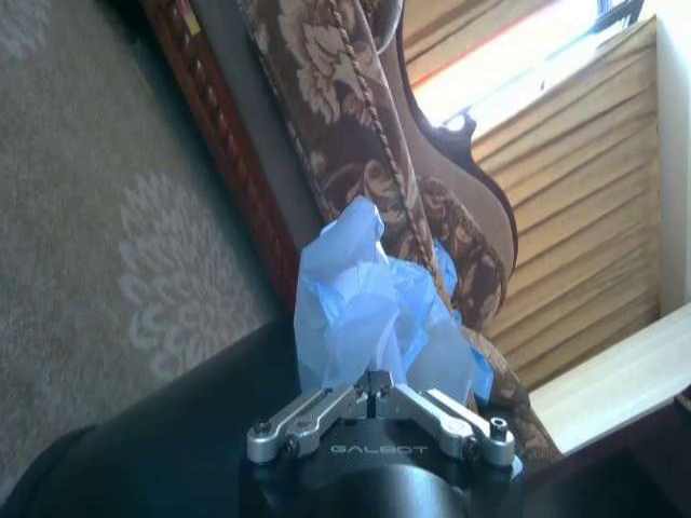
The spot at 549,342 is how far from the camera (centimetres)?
It's about 284.3 centimetres away.
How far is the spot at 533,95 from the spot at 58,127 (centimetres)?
That's roughly 242.6 centimetres.
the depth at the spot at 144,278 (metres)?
About 0.534 metres from the camera.
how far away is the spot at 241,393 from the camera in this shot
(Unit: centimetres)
It's roughly 27.9 centimetres from the lens.
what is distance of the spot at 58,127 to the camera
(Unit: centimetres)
Approximately 46.8 centimetres.
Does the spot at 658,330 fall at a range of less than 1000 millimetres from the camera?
No.
